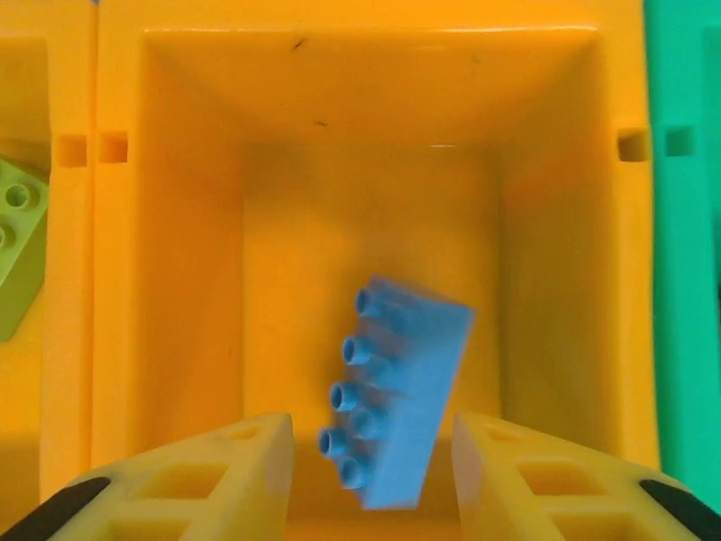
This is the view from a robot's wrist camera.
- Estimate the camera's range to the spot at pixel (308,506).
- 6.5 inches
- Estimate the camera's range to the spot at pixel (492,42).
- 3.8 inches
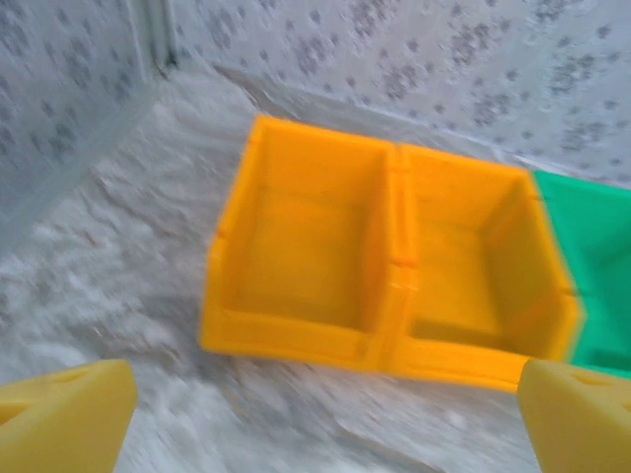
- Estimate the camera's range to the spot at pixel (443,388).
- 11.3 inches
- Estimate the camera's range to the spot at pixel (512,155).
- 18.9 inches
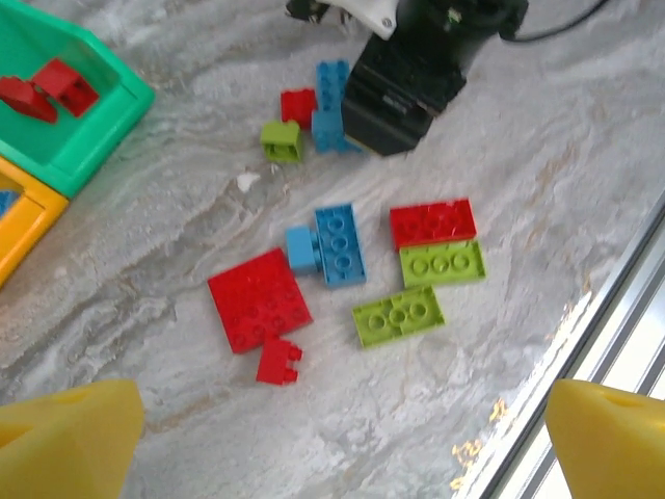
- Estimate the camera's range to the spot at pixel (513,54).
- 15.5 inches
- Estimate the camera's range to the spot at pixel (175,188).
- 14.6 inches
